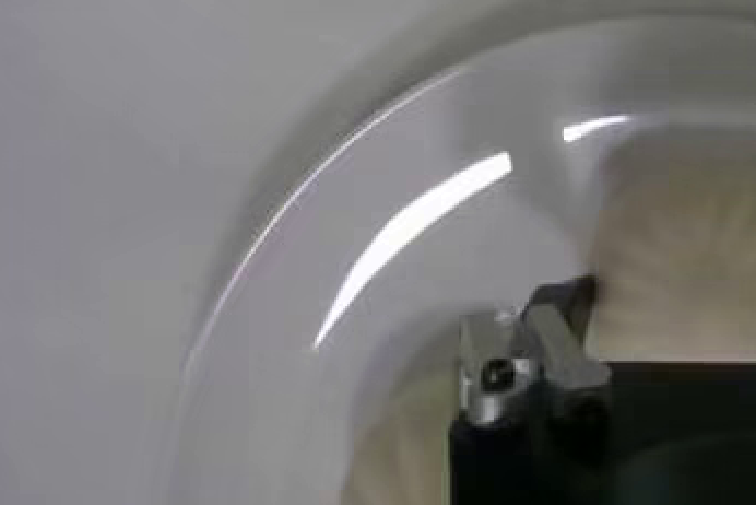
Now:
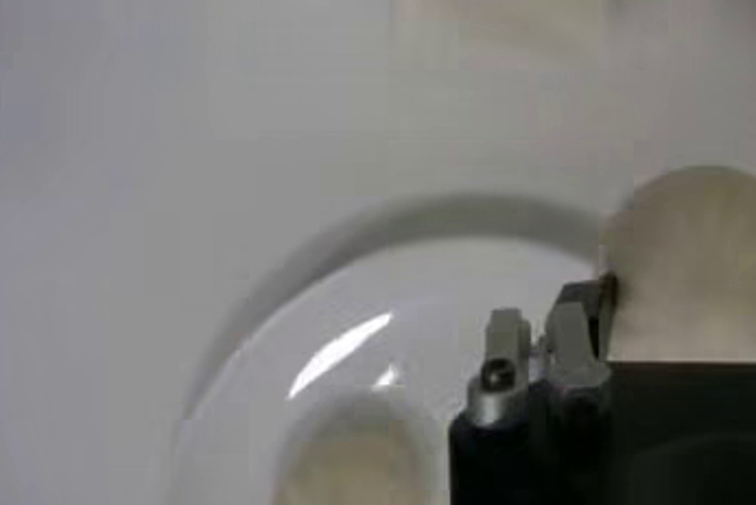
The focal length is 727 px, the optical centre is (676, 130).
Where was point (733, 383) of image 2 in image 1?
on the gripper
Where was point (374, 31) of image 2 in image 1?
out of view
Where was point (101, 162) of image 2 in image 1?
out of view
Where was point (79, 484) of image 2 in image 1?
[68, 452]
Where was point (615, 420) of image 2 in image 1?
on the gripper
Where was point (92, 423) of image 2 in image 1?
[73, 357]
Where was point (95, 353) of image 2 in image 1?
[60, 247]
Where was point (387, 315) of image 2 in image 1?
[513, 164]
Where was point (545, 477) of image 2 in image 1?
on the gripper
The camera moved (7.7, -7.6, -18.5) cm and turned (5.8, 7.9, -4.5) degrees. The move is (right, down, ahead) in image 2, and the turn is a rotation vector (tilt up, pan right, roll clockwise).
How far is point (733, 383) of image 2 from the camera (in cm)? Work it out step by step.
Same point in image 1: it moves with the camera, so can't triangulate
Depth by eye ≈ 15.5 cm
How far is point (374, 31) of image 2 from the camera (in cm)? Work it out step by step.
Same point in image 1: out of view, so can't triangulate
Depth by eye ≈ 43.3 cm
